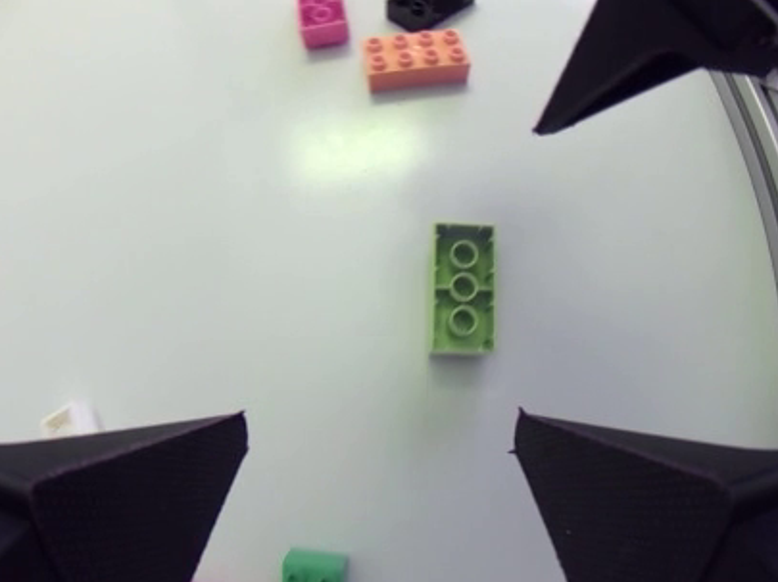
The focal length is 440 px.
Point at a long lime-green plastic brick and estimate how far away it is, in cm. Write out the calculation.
Location: (463, 241)
Edge pixels: (462, 225), (462, 354)
Size in pixels = 354 - 225 = 129 px
Physical size ≈ 6.3 cm
Distance = focal length × physical size / size in pixels = 440 × 6.3 / 129 = 21.5 cm
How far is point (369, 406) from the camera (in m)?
0.22
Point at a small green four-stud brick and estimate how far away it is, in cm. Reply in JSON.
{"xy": [314, 571], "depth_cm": 18.7}
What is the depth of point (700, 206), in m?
0.23
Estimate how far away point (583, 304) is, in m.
0.22
